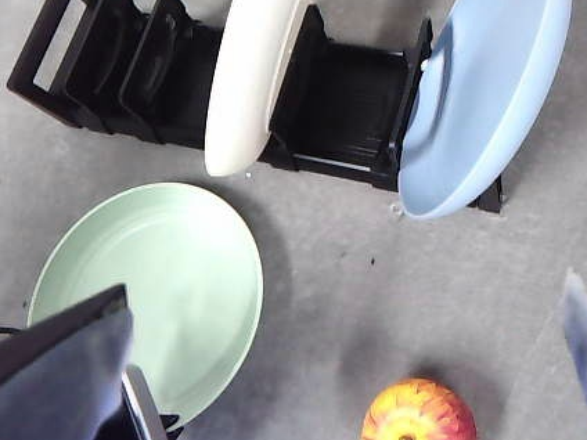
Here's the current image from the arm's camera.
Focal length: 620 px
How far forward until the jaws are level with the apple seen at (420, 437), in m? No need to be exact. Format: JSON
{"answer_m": 0.17}

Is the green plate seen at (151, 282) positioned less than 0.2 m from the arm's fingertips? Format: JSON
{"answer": false}

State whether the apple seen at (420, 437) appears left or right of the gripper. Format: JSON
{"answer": "right"}

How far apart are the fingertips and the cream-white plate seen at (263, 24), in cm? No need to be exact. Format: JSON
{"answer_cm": 24}

